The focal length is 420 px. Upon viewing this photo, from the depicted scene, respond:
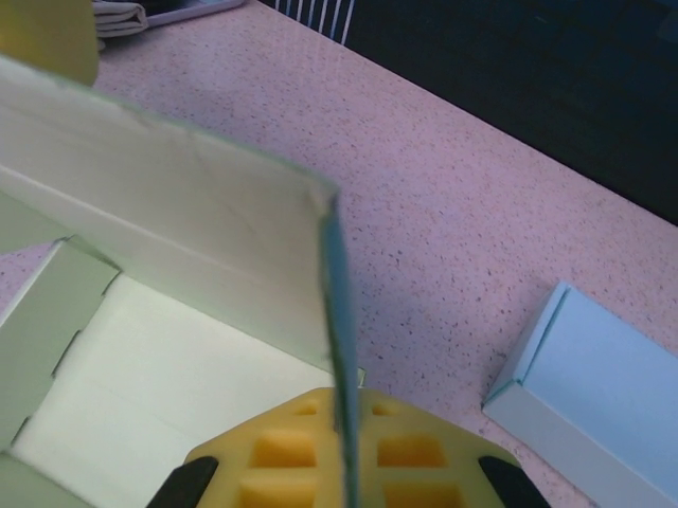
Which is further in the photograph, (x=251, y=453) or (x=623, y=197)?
(x=623, y=197)

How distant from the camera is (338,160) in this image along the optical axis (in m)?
0.394

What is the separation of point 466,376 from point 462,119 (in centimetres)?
32.5

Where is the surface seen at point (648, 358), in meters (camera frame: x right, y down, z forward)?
(0.202, 0.066, 0.269)

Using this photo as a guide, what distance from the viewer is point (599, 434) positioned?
0.751 feet

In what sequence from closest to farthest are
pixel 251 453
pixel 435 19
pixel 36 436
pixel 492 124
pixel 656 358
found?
pixel 251 453 < pixel 36 436 < pixel 656 358 < pixel 435 19 < pixel 492 124

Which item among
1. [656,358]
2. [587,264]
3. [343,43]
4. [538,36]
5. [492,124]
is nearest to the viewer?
[656,358]

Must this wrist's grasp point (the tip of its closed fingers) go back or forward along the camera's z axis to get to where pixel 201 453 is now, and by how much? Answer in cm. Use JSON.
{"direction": "back", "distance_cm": 2.9}

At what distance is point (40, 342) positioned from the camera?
0.190 meters

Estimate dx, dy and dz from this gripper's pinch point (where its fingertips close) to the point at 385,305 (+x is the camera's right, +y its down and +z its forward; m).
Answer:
(0.031, 0.000, 0.211)

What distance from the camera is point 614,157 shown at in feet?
1.452

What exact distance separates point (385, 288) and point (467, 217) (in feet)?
0.408

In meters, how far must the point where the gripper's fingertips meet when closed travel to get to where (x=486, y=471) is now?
0.040

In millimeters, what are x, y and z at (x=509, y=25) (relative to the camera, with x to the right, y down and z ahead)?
(175, -241, 426)

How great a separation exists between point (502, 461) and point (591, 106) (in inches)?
18.73

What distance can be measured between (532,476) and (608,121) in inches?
14.39

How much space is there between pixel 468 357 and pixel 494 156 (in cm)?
25.6

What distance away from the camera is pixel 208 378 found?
0.650 feet

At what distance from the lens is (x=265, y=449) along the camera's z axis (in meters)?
0.070

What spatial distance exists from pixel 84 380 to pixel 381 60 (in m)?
0.482

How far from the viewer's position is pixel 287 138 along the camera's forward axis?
39.9 cm

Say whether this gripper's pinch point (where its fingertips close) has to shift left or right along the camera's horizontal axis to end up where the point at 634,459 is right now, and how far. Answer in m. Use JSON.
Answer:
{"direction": "right", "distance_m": 0.159}

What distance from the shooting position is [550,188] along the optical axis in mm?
438

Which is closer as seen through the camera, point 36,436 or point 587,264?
point 36,436

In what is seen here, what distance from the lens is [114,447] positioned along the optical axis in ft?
0.619

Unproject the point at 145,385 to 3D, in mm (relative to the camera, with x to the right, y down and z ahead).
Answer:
(-94, 62, 199)

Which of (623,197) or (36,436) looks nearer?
(36,436)
